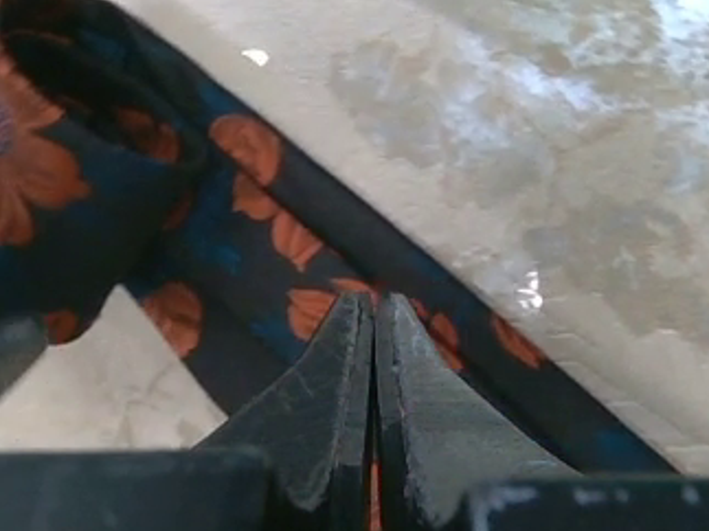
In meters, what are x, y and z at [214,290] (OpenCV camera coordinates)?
(-0.037, 0.006, 0.233)

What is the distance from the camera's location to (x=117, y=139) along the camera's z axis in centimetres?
23.4

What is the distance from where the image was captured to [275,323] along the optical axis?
226 mm

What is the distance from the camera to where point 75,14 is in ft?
0.756

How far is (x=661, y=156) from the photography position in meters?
0.196

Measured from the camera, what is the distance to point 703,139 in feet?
0.629

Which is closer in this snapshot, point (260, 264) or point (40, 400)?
point (260, 264)

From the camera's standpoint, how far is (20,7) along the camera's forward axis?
0.215 meters

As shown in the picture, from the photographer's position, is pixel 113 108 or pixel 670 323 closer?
pixel 670 323

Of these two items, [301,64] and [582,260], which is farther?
[301,64]

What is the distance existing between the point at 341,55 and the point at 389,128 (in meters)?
0.023

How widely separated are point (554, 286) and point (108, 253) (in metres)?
0.107

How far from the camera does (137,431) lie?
26.8cm

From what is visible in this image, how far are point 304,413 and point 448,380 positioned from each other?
0.064 feet

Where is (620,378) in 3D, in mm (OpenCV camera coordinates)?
(64, 27, 208)

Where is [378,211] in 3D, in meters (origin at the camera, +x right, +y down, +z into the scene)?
(0.006, -0.014, 0.226)

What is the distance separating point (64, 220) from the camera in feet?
0.638

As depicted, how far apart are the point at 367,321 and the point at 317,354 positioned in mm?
18

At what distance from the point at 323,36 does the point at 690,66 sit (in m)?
0.092

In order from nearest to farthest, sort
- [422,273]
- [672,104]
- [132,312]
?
[672,104], [422,273], [132,312]

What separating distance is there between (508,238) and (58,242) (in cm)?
10.6

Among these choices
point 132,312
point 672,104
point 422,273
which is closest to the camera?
point 672,104

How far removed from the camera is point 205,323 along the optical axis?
0.784 ft
